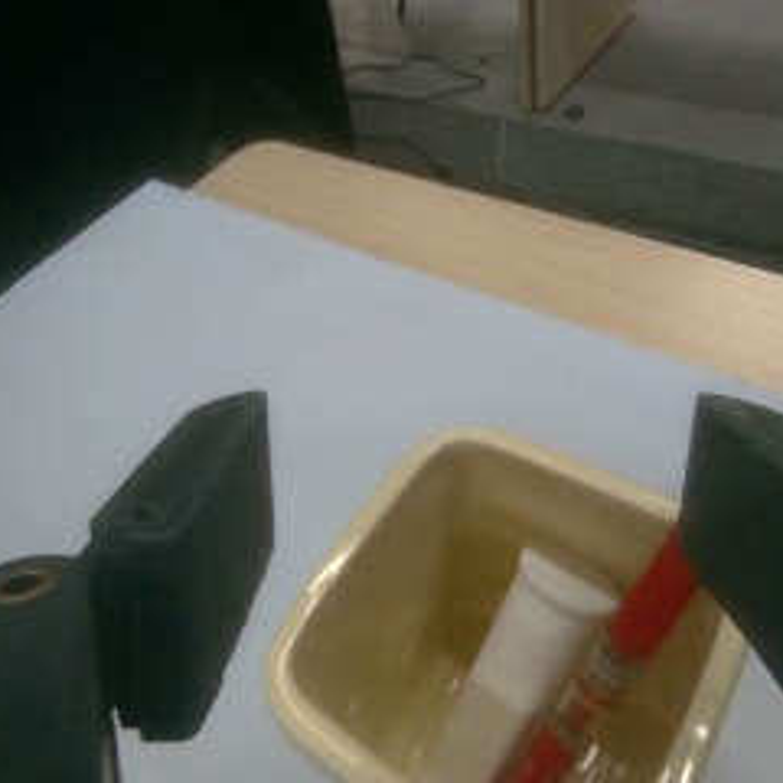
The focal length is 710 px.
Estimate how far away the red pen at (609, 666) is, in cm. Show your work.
Real span ≈ 1.1 cm
Edge pixels: (589, 653), (631, 682)
Span in the image = √((631 - 589)² + (682 - 653)²) = 51 px
Depth = focal length × real span / span in the image = 710 × 1.1 / 51 = 15.3 cm
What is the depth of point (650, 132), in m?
1.629
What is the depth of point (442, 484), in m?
0.184
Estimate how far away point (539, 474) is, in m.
0.171
